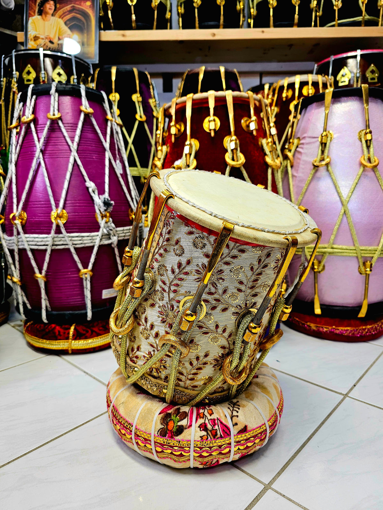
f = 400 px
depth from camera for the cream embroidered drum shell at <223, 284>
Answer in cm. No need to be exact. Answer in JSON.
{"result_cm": 49}

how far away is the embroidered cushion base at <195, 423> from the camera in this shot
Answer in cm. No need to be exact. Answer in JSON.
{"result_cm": 52}

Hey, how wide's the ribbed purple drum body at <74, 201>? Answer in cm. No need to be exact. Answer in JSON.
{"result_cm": 26}

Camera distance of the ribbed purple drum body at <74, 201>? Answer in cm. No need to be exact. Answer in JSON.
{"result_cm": 79}

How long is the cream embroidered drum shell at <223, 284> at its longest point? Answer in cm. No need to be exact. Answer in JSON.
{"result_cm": 29}

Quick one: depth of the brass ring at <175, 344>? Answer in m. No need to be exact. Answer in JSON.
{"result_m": 0.50}

